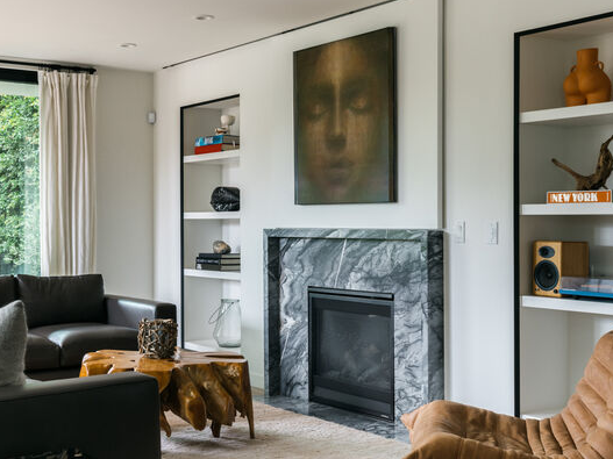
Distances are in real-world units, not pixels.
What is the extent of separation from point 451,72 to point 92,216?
329cm

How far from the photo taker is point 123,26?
5.38m

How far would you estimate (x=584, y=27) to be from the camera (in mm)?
4160

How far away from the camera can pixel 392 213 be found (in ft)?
16.1

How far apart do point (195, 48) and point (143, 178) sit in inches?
54.7

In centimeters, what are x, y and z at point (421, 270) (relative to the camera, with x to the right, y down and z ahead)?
(62, 22, 468)

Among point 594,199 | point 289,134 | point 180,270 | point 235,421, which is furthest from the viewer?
point 180,270

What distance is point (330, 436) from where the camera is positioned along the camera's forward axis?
4571 mm

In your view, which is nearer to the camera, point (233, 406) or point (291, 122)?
point (233, 406)

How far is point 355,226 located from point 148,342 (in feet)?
4.99

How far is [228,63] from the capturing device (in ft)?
20.3

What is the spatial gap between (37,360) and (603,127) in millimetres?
3430

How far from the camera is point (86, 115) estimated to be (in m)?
6.64

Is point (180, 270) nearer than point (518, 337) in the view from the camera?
No

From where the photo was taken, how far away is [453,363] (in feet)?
15.1

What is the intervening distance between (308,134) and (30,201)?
8.02 ft

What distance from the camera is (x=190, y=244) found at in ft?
22.2

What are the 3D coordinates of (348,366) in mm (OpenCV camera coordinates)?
(256, 859, 5307)

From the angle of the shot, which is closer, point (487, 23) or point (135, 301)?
point (487, 23)

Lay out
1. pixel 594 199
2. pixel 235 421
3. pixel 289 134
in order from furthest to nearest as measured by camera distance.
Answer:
pixel 289 134 → pixel 235 421 → pixel 594 199

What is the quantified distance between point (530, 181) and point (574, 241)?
0.41 metres

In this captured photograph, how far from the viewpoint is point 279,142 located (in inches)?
225

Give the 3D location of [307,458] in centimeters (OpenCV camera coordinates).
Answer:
(0, 112, 411)
